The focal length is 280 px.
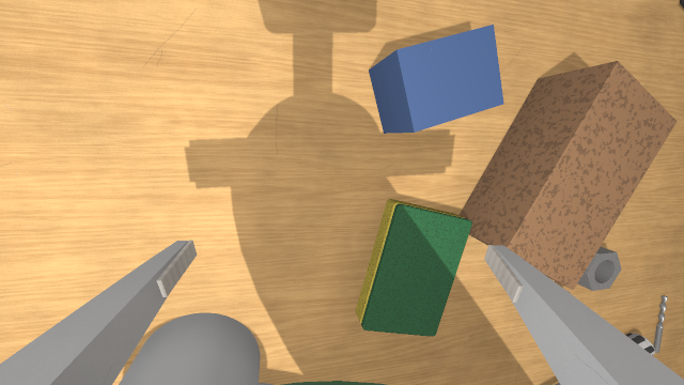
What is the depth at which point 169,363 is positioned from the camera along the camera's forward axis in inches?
6.57

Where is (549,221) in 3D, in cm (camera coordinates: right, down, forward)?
(14.5, 2.0, 19.7)

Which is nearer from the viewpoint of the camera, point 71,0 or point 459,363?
point 71,0

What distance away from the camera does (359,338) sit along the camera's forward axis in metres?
0.25

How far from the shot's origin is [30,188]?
17.6cm

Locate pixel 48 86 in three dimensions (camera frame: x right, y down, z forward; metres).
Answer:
(-0.175, -0.063, 0.168)

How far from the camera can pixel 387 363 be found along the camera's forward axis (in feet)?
0.86

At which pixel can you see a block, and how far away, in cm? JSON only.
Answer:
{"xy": [437, 81], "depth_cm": 16.9}

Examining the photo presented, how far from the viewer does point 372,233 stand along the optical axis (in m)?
0.23

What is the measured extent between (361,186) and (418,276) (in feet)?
0.28

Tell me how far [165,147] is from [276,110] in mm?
77

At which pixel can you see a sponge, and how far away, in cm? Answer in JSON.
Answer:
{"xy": [412, 268], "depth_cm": 22.1}

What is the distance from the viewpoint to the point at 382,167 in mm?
226

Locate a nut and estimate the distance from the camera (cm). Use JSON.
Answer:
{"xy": [603, 272], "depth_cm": 28.8}

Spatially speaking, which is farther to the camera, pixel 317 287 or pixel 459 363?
pixel 459 363

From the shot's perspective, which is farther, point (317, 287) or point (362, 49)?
point (317, 287)

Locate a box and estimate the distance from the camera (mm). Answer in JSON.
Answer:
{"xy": [568, 168], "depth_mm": 192}

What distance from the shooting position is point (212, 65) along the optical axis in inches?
7.31

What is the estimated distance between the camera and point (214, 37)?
0.600 ft

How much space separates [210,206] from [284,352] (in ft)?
0.45

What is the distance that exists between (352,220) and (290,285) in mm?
71
